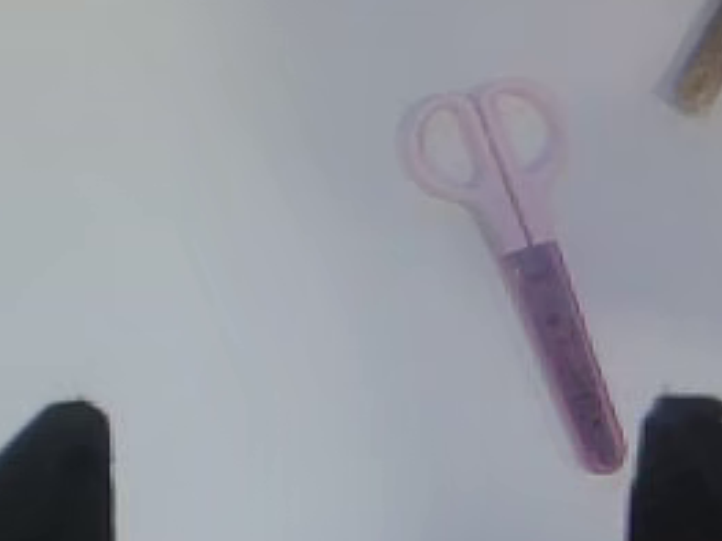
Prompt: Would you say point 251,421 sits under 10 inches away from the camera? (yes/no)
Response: No

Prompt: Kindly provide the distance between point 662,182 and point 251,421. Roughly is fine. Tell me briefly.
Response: Somewhere around 6 inches.

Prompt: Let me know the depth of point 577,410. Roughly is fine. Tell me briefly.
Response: Approximately 16 inches.

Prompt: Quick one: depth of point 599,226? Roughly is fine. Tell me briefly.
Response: About 17 inches.

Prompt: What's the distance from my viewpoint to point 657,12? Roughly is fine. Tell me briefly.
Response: Looks like 18 inches.

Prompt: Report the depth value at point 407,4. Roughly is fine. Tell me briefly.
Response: Maybe 17 inches.

